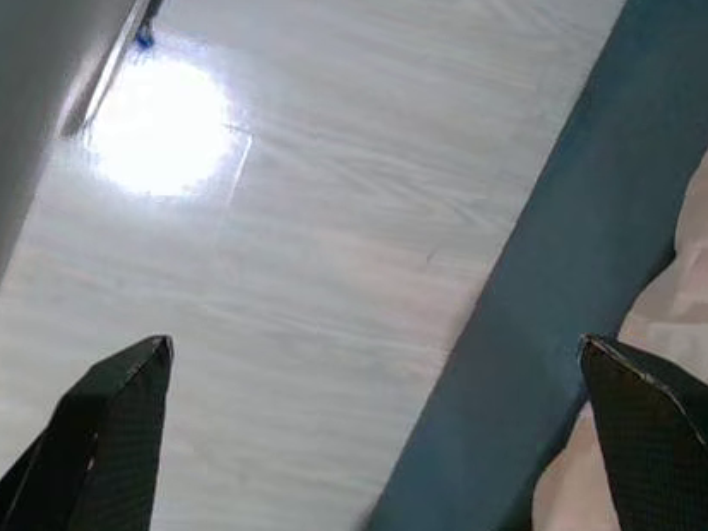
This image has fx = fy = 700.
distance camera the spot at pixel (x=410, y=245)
Close to 63.3 centimeters.
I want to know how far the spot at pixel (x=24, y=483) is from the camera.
It's about 7.2 centimeters away.
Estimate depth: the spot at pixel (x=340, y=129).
Looks like 58.7 centimeters.
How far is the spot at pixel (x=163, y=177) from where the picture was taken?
Around 56.8 centimeters.
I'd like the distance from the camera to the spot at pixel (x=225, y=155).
Around 57.4 centimeters.
